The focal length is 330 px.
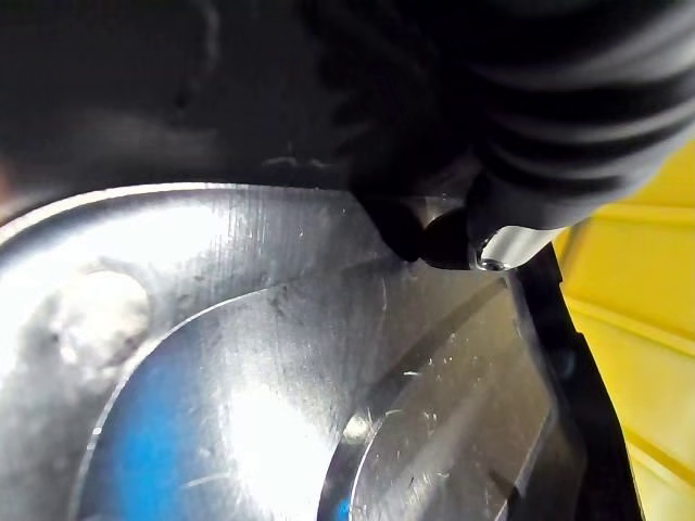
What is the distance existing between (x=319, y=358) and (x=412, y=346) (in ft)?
0.11

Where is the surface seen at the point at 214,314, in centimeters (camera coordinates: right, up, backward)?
(-2.7, -0.9, -6.4)

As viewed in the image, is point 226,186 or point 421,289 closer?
point 226,186

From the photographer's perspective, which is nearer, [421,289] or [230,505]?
[230,505]

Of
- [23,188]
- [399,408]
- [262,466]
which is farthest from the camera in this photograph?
[399,408]

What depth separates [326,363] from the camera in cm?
8.1

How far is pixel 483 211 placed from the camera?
6.1cm

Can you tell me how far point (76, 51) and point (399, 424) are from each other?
100 mm

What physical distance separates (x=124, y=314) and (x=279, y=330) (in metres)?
0.03

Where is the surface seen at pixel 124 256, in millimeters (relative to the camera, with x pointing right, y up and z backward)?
(-35, 2, -51)

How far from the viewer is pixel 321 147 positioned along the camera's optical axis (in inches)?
2.55

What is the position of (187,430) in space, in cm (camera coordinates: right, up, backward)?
(-2.8, -2.7, -5.6)

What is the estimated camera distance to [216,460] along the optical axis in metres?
0.06

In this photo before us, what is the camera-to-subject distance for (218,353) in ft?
0.20

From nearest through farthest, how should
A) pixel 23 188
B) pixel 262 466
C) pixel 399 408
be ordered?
pixel 23 188
pixel 262 466
pixel 399 408

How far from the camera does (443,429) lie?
0.344 feet

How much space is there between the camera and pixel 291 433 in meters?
0.07

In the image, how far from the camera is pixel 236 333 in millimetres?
66

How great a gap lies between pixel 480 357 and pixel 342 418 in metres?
0.06

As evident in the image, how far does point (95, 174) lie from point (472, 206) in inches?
2.46

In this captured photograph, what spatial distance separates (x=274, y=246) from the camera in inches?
2.65

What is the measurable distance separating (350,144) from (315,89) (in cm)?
2.0

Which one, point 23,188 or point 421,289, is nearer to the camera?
point 23,188
